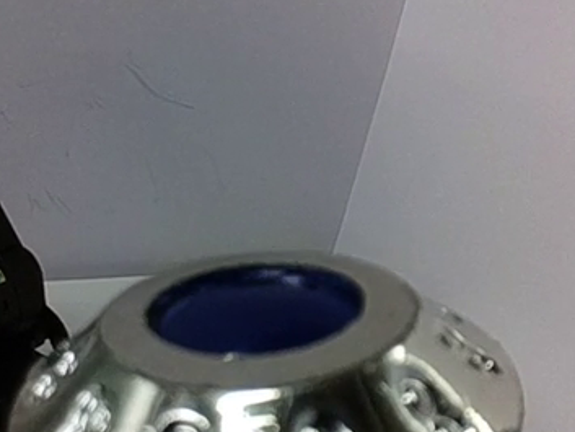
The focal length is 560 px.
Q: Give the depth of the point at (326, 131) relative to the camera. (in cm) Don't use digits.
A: ninety centimetres
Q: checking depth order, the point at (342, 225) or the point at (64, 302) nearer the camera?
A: the point at (64, 302)
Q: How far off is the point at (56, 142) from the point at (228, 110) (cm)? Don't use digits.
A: twenty-five centimetres
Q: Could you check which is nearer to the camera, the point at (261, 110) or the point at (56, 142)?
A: the point at (56, 142)
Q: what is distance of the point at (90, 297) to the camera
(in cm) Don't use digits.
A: seventy-three centimetres
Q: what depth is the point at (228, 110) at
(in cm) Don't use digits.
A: seventy-nine centimetres
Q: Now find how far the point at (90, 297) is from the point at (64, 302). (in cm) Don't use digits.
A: four centimetres
